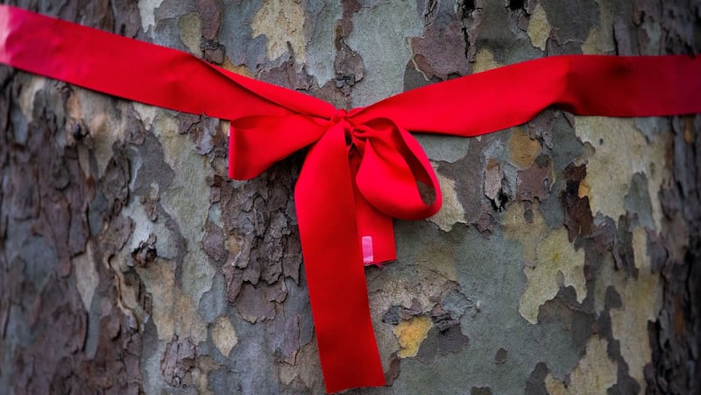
Compute the real length of the ribbon loop located at (395,171). [centimetres] Return JSON.
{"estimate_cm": 7.1}
Any idea how wide the ribbon loop located at (395,171) is? [centimetres] Return JSON.
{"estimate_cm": 4.8}
Please estimate how far the ribbon loop located at (395,171) lies from the ribbon tail located at (372,226). [centimetres] Return JSON.
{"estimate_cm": 3.8}
